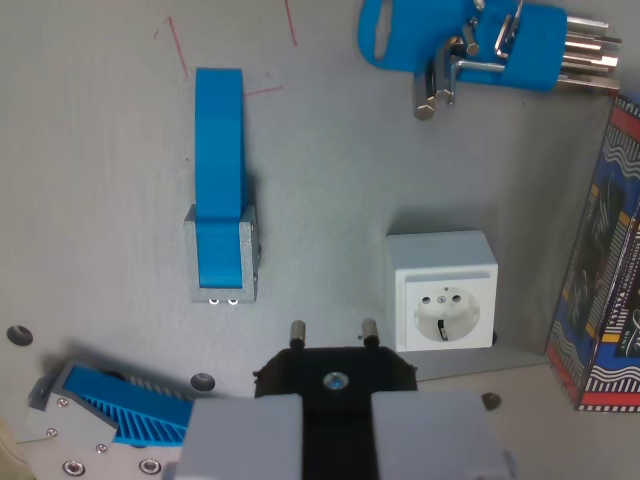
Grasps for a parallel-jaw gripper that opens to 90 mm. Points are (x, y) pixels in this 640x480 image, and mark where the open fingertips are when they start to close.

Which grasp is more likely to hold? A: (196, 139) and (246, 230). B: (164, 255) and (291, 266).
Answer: B

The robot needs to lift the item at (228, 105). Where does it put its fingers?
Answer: [[172, 190], [273, 190]]

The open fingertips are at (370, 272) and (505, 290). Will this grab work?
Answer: Yes

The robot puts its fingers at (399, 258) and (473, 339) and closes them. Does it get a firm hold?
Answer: No

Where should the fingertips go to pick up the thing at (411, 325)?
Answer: [[373, 289], [501, 284]]

